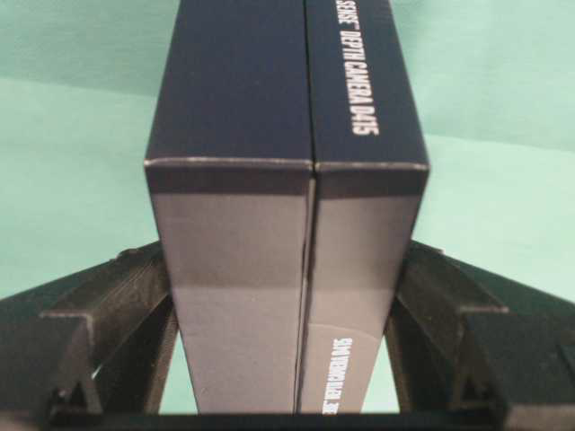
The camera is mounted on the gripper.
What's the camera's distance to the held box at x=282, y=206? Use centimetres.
10.4cm

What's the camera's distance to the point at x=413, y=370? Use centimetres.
12.7cm

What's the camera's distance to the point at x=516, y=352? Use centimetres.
8.2cm

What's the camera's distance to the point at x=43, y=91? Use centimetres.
24.4cm

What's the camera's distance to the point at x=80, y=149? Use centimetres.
25.6cm

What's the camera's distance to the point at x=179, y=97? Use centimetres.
10.7cm

